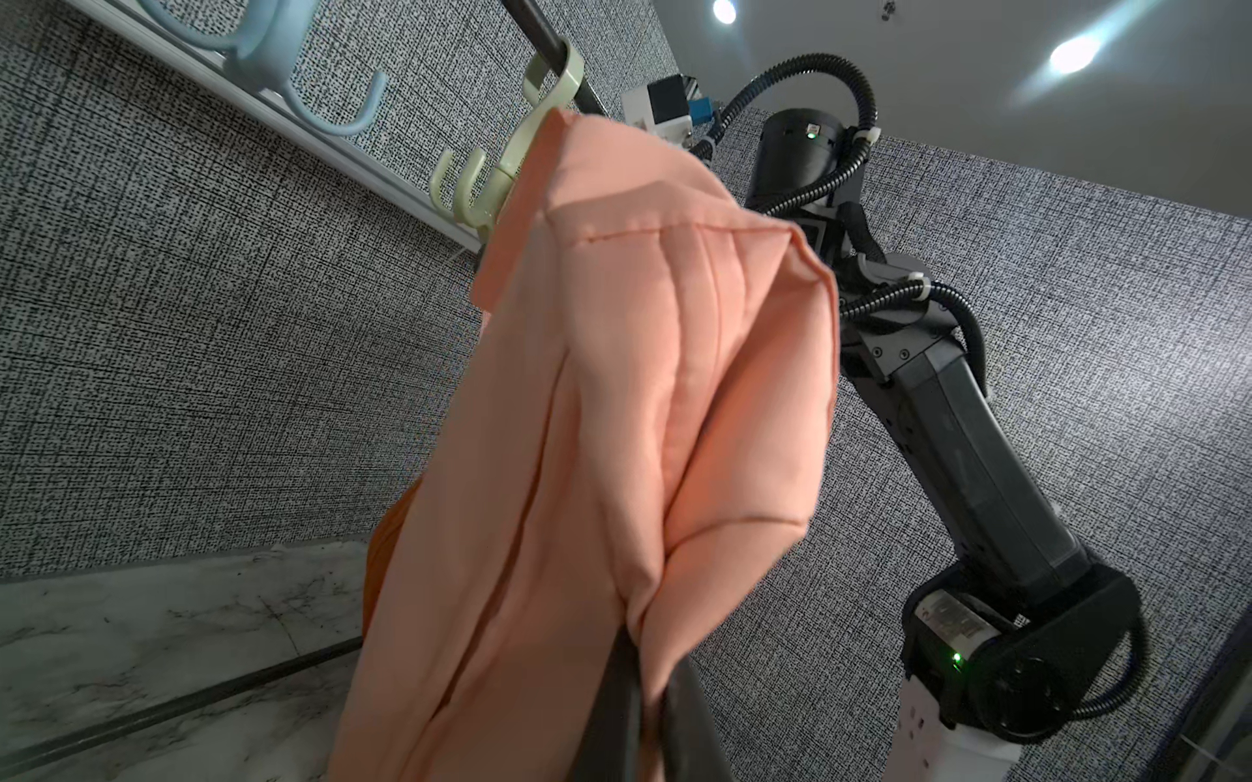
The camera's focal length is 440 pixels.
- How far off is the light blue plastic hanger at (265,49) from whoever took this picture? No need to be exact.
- about 15 cm
